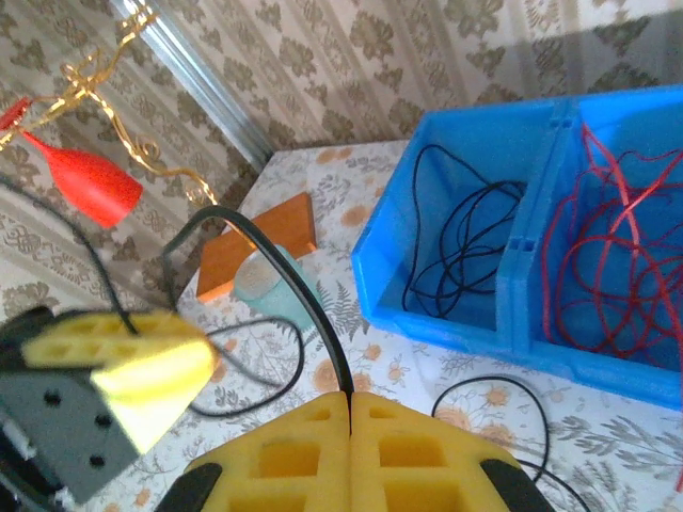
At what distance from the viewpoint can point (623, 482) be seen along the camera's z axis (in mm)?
296

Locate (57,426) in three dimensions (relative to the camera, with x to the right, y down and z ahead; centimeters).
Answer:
(-9.6, 5.7, 13.7)

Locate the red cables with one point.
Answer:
[614, 236]

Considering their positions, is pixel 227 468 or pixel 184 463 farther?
pixel 184 463

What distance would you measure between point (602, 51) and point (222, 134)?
645 millimetres

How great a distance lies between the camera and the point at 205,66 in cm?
74.2

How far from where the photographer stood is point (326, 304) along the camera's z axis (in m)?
0.533

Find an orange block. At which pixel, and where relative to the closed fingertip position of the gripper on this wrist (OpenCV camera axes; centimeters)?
(290,225), offset (-8.4, -8.2, 55.1)

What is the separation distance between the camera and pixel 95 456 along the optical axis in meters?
0.144

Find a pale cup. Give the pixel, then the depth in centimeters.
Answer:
(261, 282), 46.2 centimeters

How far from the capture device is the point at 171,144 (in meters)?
0.744

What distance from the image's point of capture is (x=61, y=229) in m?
0.621

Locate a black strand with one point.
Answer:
(339,357)

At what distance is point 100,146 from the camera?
65.2 cm

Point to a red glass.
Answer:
(80,176)

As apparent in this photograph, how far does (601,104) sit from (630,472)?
300mm

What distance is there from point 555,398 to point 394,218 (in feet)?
0.725

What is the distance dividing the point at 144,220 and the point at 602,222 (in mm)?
679

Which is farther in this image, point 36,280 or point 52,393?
point 36,280

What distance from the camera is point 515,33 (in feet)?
1.559

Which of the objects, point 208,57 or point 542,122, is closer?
point 542,122

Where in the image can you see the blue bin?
(448, 321)

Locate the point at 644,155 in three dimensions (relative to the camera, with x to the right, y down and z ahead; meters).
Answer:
(0.280, -0.094, 0.385)
